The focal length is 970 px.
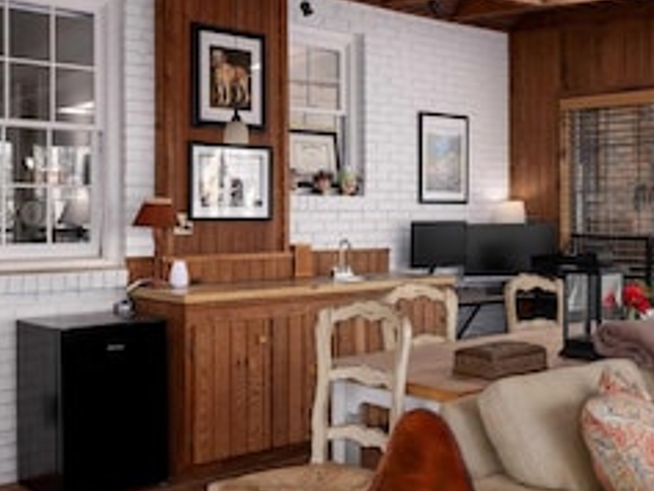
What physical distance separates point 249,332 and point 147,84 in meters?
1.52

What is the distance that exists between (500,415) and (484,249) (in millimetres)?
4157

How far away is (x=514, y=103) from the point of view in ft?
24.8

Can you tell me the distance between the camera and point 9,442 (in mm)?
5272

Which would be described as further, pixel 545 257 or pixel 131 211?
pixel 545 257

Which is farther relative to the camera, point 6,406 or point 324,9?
point 324,9

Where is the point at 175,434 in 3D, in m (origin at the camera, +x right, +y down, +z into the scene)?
(-0.76, 0.97, 5.20)

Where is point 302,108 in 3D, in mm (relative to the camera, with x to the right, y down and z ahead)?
(-145, -909, 6492)

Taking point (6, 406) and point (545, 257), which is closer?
point (6, 406)

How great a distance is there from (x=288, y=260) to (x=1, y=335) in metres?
1.72

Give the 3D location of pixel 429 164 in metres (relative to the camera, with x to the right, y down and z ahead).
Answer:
(0.76, -0.60, 7.05)

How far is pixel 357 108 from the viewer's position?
670 centimetres

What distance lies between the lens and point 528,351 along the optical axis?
345cm

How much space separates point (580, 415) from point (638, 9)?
4.71 m

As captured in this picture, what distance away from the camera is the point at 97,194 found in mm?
5601

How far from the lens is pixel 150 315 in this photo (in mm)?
5341

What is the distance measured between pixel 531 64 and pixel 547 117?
449 mm

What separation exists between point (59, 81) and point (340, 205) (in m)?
2.01

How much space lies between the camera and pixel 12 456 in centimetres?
528

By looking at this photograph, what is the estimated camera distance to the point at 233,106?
5850mm

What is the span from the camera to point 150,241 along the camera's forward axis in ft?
18.5
